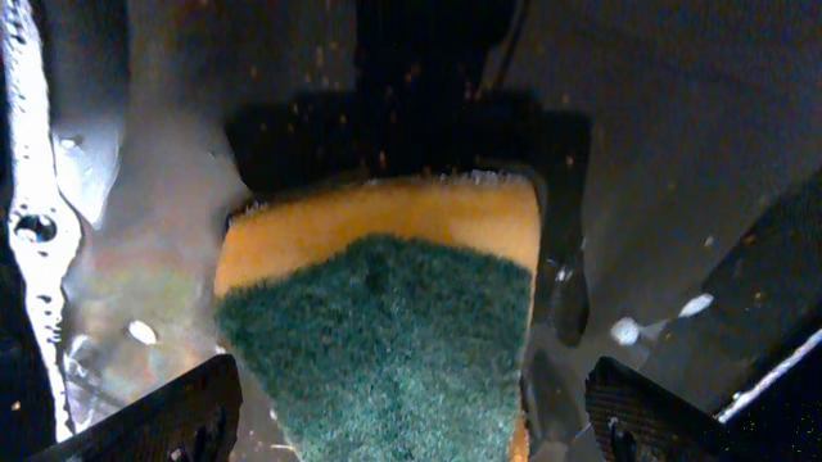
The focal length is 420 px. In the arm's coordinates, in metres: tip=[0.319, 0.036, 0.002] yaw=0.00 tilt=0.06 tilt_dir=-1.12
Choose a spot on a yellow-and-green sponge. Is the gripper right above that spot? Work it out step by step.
Yellow-and-green sponge: pixel (384, 320)
Where the gripper would land: (410, 379)
Error right in the picture ≈ -0.005 m
Error up in the picture ≈ 0.024 m
Picture right, in the arm's axes = (cos(yaw), sin(yaw)) = (cos(0.00), sin(0.00)) = (1.000, 0.000)
Picture up, in the arm's axes = (-sin(yaw), cos(yaw)) = (0.000, 1.000)
Move = error right * picture right + error up * picture up = -0.005 * (1.000, 0.000) + 0.024 * (0.000, 1.000) = (-0.005, 0.024) m
New position = tip + move = (0.319, 0.036) + (-0.005, 0.024) = (0.314, 0.060) m
Distance to move = sqrt((-0.005)^2 + 0.024^2) = 0.025 m
Lined up (within 0.02 m)? 0.025 >= 0.02, so no
